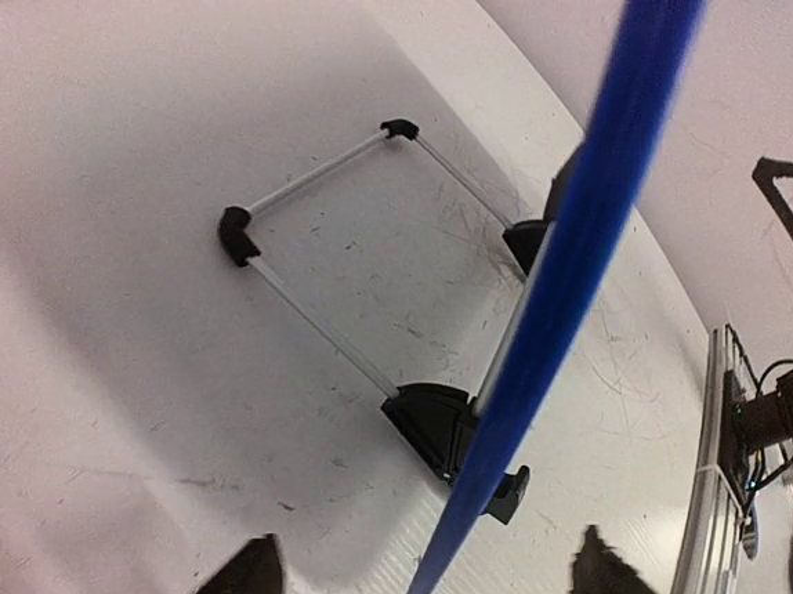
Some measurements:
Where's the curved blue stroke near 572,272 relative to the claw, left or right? right
